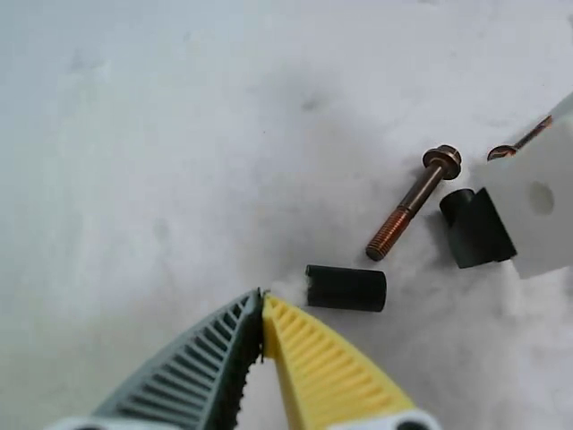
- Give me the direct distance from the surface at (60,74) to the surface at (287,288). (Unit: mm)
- 191 millimeters.
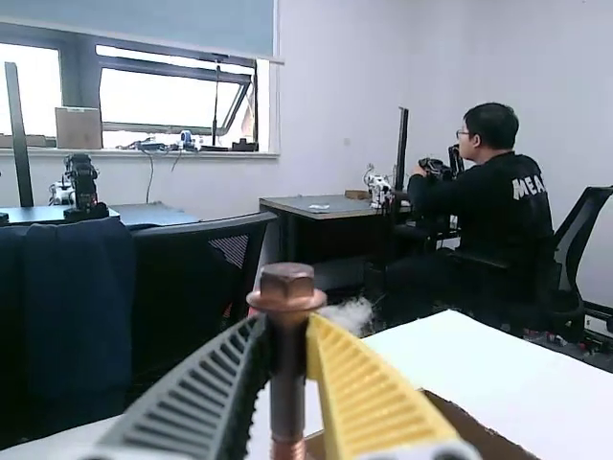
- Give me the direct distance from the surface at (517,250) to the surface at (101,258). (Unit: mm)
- 1378 millimeters.
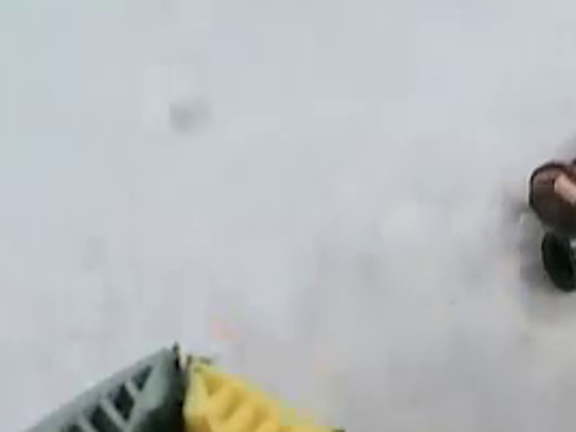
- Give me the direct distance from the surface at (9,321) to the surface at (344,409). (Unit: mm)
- 90 millimeters.
